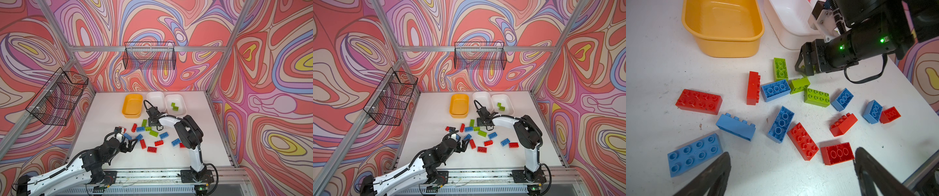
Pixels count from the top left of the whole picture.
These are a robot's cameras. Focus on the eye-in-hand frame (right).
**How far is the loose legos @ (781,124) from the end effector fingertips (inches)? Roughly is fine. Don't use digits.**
Five inches.

